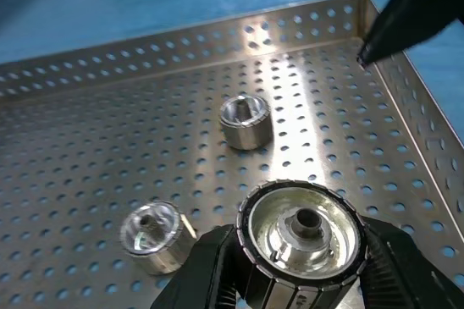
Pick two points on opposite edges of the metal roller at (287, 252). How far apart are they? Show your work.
True size ≈ 3.3 cm
Endpoints: (238, 252), (365, 252)
Apparent size = 365 - 238 = 127 px
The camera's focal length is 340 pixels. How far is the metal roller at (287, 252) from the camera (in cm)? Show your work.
Distance from the camera = focal length × true size / apparent size = 340 × 3.3 / 127 = 8.8 cm
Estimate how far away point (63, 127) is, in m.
0.33
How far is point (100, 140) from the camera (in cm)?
30.5
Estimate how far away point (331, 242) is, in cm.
9.0
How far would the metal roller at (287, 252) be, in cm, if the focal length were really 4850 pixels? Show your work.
Distance from the camera = focal length × true size / apparent size = 4850 × 3.3 / 127 = 126.0 cm
